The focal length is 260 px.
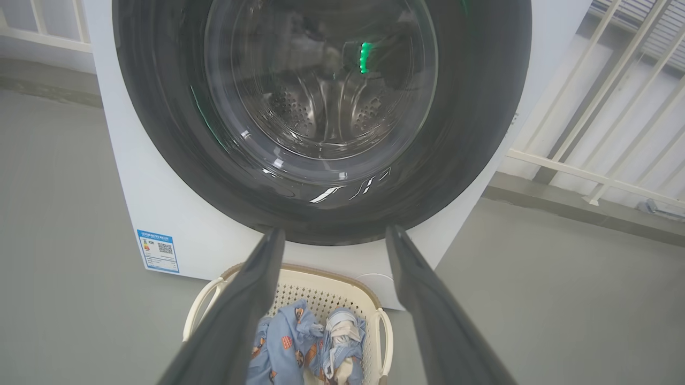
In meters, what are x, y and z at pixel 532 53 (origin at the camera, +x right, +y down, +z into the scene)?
(0.238, -0.170, 0.318)

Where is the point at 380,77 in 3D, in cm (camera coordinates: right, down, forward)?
(5.3, -15.3, 36.2)

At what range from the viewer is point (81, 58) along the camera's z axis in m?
1.101

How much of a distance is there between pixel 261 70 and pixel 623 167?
1.731 metres

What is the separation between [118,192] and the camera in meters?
0.708

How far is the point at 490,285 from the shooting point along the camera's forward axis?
29.85 inches

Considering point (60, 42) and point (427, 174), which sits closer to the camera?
point (427, 174)

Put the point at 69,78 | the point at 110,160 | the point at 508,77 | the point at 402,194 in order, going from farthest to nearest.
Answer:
1. the point at 69,78
2. the point at 110,160
3. the point at 402,194
4. the point at 508,77

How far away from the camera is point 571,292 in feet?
2.667

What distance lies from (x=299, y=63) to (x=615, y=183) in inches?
67.39

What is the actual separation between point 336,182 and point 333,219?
5.9 cm

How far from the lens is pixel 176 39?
0.303 meters

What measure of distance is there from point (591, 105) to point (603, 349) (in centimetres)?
104.5

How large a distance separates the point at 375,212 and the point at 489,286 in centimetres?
57.9

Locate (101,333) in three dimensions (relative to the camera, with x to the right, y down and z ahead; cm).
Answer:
(-41.0, 24.7, 43.0)

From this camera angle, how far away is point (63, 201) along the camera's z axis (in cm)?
64.0

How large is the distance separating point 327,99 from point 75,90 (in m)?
1.298

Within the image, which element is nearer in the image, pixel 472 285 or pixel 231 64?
pixel 231 64

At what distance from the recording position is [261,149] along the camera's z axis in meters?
0.406

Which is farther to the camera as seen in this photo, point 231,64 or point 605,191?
point 605,191

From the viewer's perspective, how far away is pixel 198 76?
33.3 cm

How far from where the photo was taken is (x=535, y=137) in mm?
1246

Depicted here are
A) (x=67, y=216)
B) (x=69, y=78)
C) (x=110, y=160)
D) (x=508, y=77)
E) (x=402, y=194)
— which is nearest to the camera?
(x=508, y=77)
